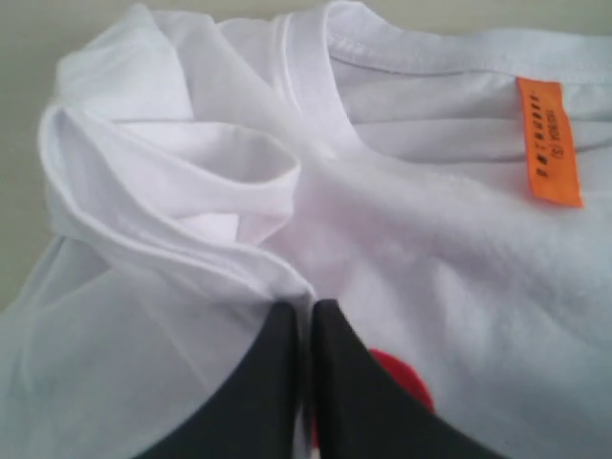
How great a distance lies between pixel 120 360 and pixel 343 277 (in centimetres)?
7.6

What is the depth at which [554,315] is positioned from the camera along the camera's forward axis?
0.408 feet

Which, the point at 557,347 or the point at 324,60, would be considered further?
the point at 324,60

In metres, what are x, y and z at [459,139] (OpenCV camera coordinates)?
(0.051, -0.024, 0.156)

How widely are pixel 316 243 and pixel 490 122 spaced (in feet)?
0.224

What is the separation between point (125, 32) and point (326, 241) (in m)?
0.107

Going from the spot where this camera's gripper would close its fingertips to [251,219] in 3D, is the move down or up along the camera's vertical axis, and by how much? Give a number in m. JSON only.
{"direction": "up", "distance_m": 0.031}

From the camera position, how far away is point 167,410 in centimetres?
14.2

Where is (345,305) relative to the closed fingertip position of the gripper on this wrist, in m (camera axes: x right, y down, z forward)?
(0.011, -0.005, 0.025)

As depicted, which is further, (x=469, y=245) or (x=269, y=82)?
(x=269, y=82)

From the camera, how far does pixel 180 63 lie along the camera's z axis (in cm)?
17.3

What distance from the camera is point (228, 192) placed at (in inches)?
5.54

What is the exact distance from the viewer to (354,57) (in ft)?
0.632

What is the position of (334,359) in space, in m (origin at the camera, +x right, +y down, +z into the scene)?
(0.006, 0.027, 0.088)

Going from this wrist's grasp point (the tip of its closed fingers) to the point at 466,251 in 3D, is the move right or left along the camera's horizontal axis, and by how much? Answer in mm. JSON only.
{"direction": "right", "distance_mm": 43}

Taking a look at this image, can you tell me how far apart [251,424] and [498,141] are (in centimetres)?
11.8

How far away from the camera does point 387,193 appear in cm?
13.6

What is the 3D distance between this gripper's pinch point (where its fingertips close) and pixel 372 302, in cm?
3.1

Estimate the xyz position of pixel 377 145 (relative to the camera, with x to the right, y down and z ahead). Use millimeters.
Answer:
(26, -23, 165)

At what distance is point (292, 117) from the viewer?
0.505 ft

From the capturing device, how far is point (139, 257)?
5.22 inches

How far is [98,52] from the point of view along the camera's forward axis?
16.6 cm

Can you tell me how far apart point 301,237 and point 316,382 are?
0.193 feet

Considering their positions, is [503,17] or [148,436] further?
[503,17]

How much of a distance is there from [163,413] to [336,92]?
0.120 metres
